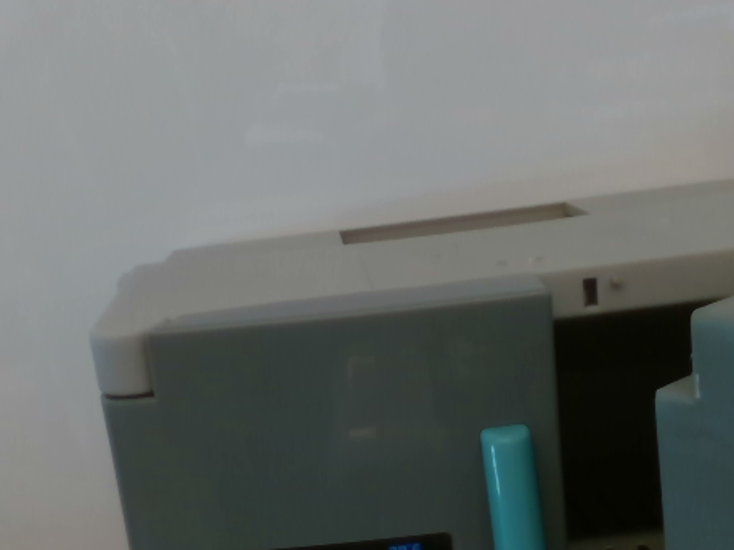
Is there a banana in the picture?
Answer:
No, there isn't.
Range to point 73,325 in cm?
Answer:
I'd say 59.2 centimeters.
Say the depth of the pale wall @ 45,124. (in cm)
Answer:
It's 57.2 centimeters away.
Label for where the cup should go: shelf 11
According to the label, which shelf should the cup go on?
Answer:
Shelf 11
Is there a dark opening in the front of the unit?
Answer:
Yes, there is.
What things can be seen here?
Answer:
A pale wall, a light-topped cabinet-like unit with grey-green doors, a turquoise handle and part of a dark display.
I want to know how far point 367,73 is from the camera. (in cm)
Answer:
Its depth is about 59.1 centimeters.
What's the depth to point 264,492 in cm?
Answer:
It's about 36.3 centimeters away.
